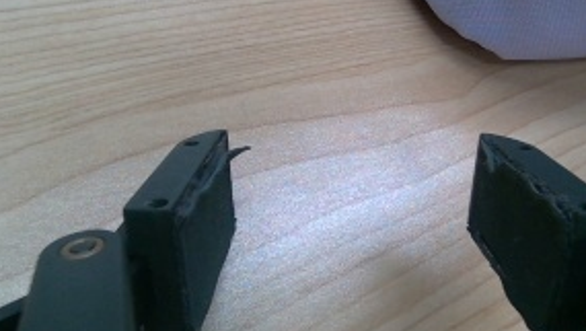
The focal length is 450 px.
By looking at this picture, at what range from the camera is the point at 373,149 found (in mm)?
128

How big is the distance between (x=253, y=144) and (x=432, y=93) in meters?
0.064

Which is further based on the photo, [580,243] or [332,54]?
[332,54]

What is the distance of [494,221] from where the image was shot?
0.086 m

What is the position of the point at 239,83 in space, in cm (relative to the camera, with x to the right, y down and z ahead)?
(-1.5, -2.3, 12.8)

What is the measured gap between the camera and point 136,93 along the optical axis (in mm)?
119

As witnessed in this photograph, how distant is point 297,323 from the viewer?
99 millimetres

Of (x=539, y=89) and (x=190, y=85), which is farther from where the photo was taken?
(x=539, y=89)

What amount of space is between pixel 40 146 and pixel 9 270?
0.095ft

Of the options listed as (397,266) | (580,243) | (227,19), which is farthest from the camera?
(227,19)

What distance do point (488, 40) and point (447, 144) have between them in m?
0.041

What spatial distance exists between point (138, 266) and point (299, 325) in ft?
0.146

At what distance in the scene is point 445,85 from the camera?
147mm

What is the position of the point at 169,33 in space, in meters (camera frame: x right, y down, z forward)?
(-0.035, -0.038, 0.131)

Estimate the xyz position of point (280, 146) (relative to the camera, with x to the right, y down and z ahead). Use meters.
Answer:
(-0.003, -0.005, 0.121)

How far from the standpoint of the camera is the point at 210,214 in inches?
3.15

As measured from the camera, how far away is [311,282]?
0.105 metres

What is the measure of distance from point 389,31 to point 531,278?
104mm

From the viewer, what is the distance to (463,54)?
157mm

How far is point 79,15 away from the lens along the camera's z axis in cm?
12.7

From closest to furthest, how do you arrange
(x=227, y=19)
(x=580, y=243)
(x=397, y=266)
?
(x=580, y=243), (x=397, y=266), (x=227, y=19)

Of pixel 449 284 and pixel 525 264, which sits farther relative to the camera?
pixel 449 284
